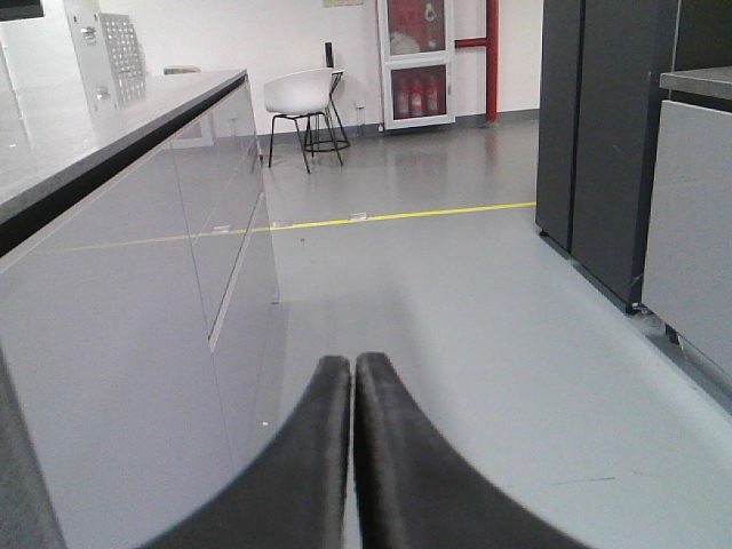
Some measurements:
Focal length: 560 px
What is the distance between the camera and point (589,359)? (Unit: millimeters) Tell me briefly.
Along the camera's viewing axis, point (589,359) is 1739 millimeters out.
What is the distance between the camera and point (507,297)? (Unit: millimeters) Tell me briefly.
Along the camera's viewing axis, point (507,297) is 2165 millimeters out.
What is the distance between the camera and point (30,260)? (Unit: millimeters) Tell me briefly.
Along the camera's viewing axis, point (30,260) is 460 millimeters out.
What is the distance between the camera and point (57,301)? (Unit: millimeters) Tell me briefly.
Along the camera's viewing axis, point (57,301) is 500 millimeters out.
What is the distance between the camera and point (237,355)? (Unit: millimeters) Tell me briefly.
Along the camera's viewing axis, point (237,355) is 1302 millimeters out.
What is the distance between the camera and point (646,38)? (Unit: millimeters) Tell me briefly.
Along the camera's viewing axis, point (646,38) is 1682 millimeters out.
